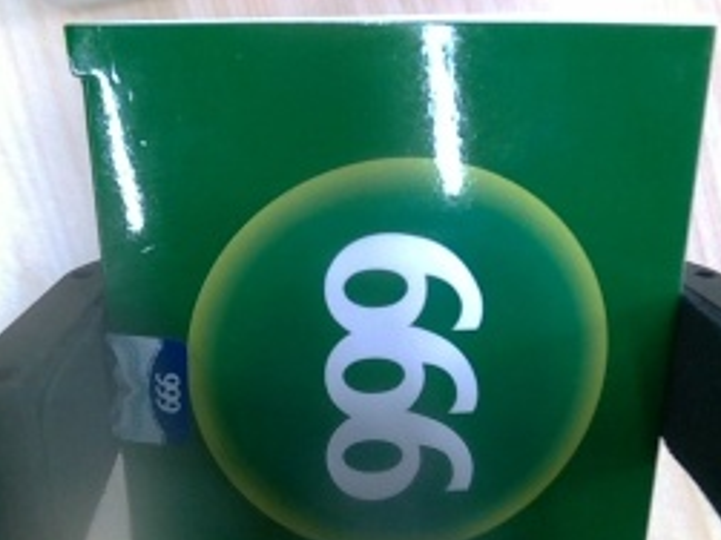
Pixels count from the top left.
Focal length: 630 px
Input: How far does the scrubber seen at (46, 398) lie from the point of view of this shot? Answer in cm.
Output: scrubber not visible
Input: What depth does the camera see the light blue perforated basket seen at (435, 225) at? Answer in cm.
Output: no light blue perforated basket in this image
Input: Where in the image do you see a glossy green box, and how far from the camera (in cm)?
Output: (397, 337), 8 centimeters
